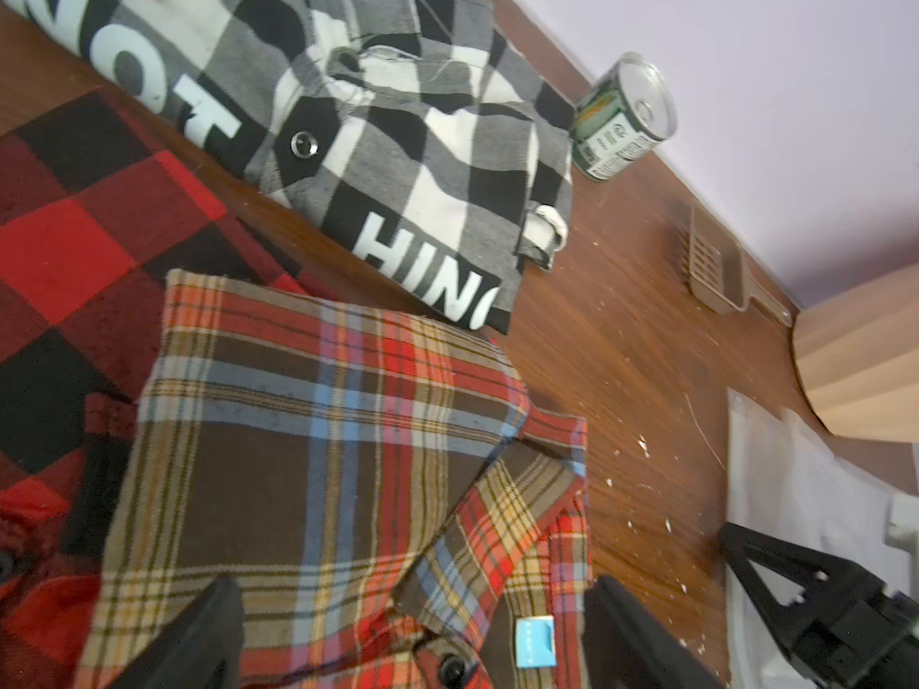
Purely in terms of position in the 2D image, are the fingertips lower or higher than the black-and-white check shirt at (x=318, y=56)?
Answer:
Lower.
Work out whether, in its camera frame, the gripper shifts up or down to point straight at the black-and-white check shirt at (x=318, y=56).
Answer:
up
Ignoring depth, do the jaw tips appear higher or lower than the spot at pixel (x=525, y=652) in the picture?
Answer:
Higher.
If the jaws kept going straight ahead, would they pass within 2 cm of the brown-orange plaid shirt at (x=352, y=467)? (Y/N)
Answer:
N.
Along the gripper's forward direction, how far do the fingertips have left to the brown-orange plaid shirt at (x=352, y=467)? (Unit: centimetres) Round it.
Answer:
7
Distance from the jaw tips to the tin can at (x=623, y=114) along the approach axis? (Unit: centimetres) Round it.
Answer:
30
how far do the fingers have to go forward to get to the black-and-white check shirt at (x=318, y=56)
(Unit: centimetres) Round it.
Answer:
21
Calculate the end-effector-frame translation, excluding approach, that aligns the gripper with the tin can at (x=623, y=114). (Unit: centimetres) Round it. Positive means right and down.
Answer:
17, -7
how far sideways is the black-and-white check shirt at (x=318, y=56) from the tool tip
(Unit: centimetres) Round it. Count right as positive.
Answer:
-5
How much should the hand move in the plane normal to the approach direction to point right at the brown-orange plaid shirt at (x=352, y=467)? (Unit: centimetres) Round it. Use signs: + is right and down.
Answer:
-2, 4
